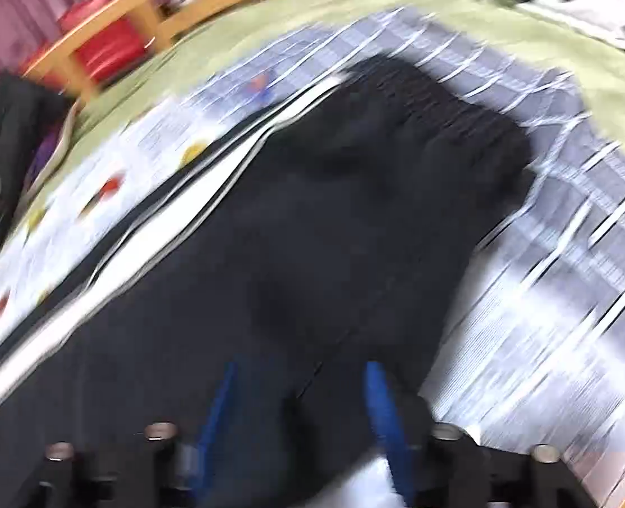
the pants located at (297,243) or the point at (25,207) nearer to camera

The pants located at (297,243) sits closer.

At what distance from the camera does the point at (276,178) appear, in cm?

It's about 22.7 centimetres away.

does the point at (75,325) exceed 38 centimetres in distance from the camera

no

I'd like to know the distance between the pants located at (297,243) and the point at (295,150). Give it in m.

Around 0.076 metres.

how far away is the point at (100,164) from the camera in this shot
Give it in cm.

Looks like 44.3 centimetres.

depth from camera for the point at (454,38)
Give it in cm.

Somewhere near 29.8 centimetres.

